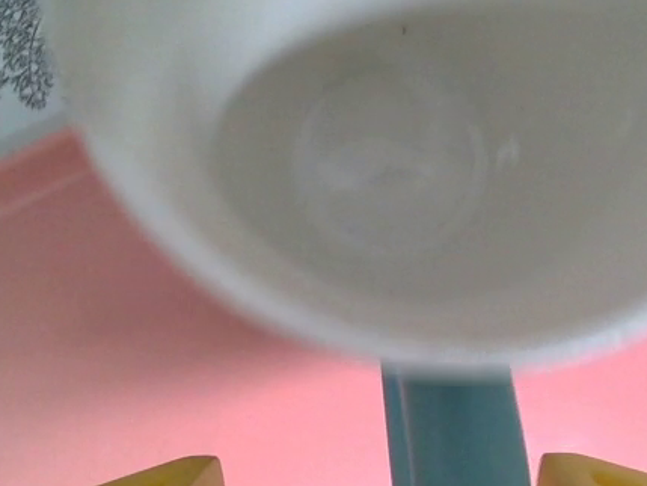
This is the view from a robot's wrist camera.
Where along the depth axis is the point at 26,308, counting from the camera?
~15.9 centimetres

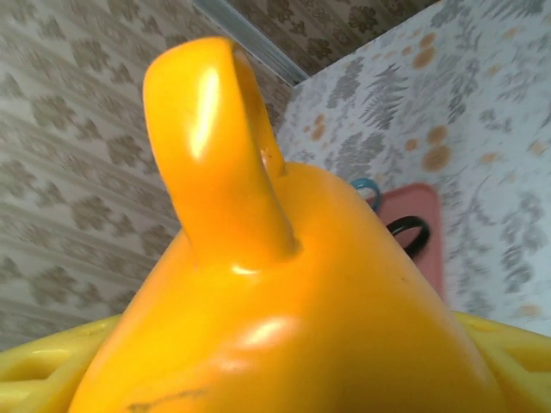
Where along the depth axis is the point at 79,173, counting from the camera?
~62.4 centimetres

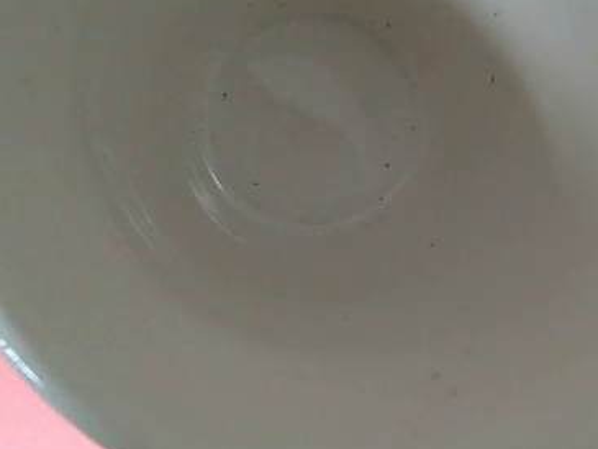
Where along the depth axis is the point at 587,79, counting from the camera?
~8.2 centimetres

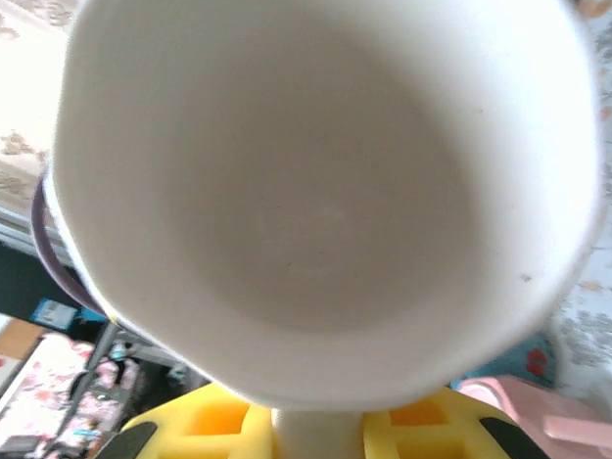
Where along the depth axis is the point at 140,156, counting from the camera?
~7.2 centimetres

